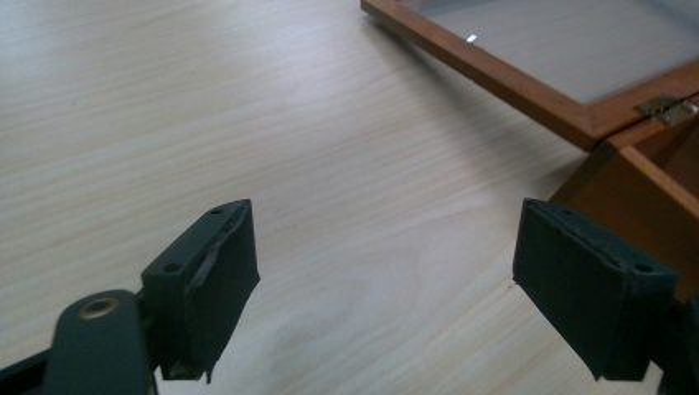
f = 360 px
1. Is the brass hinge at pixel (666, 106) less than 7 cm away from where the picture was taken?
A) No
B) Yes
A) No
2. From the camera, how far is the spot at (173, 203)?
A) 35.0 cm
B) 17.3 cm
B) 17.3 cm
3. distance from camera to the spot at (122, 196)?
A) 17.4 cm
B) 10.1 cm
A) 17.4 cm
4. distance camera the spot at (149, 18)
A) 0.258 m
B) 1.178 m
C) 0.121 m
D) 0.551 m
A) 0.258 m
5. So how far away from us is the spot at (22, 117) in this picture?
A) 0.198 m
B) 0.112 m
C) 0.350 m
A) 0.198 m
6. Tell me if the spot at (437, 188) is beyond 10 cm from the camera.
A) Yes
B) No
A) Yes
